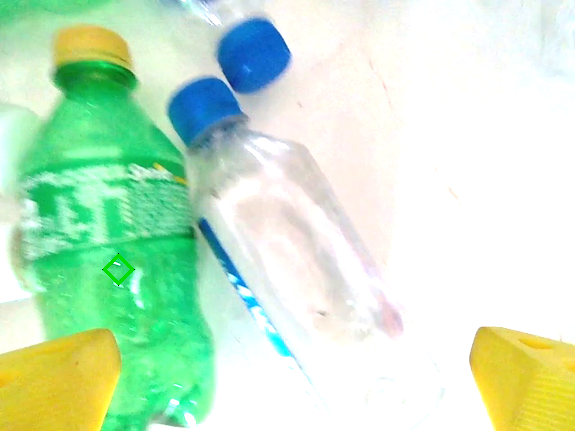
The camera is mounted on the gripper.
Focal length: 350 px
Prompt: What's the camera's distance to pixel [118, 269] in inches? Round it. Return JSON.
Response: {"value_in": 5}

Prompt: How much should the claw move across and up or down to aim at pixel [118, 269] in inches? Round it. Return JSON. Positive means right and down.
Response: {"right_in": -2, "down_in": 0}

